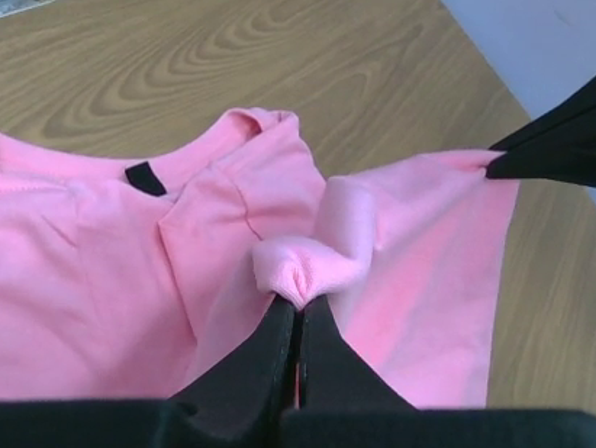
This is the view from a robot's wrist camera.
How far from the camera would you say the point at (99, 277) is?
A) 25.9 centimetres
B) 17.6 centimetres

A

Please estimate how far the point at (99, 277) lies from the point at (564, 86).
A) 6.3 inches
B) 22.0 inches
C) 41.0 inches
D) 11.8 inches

B

